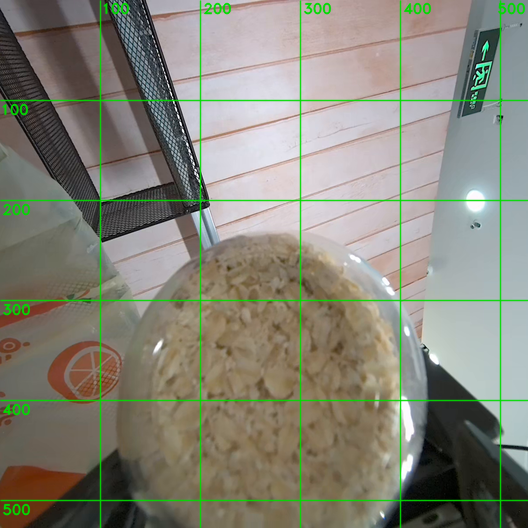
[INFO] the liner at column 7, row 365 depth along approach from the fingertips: 11 centimetres
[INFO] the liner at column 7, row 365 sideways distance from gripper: left: 23 centimetres
